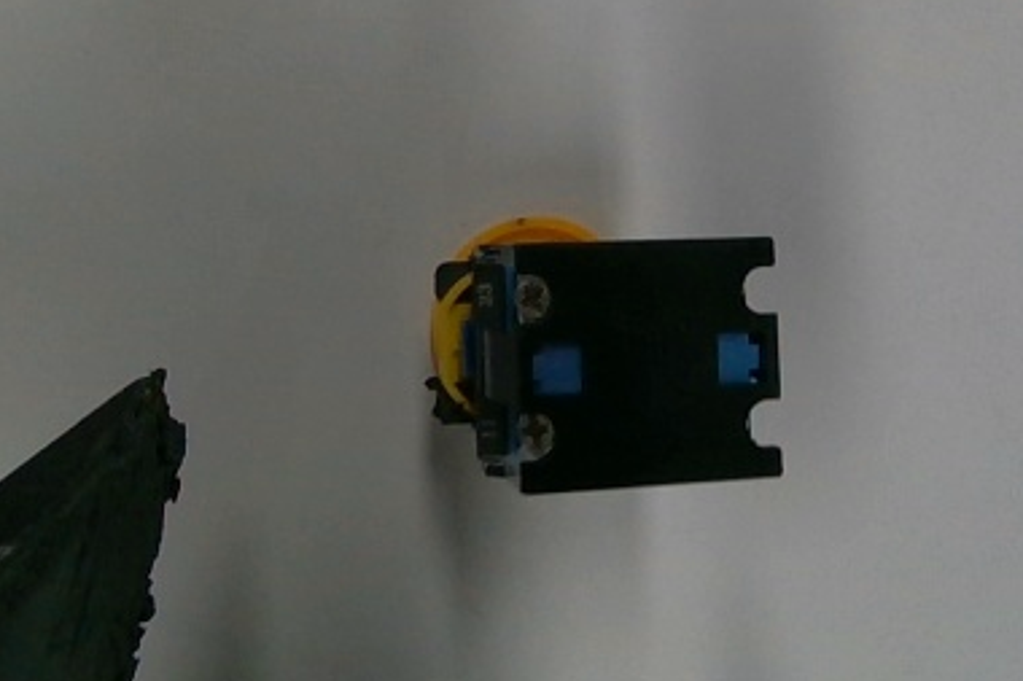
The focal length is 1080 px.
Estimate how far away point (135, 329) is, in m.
0.185
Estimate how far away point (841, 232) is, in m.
0.209
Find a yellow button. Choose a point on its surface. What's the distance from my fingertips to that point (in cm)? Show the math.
Where the fingertips would meet: pixel (605, 423), depth ≈ 10.2 cm
Yellow button: pixel (642, 362), depth ≈ 12.3 cm
Ahead = object depth - fingertip depth = 12.3 - 10.2 = 2.1 cm
Right of the fingertips ≈ 0.6 cm
Down from the fingertips ≈ -0.3 cm
Distance = √(ahead² + right² + down²) = √(2.1² + 0.6² + (-0.3)²) = 2.2 cm
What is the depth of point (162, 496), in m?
0.097
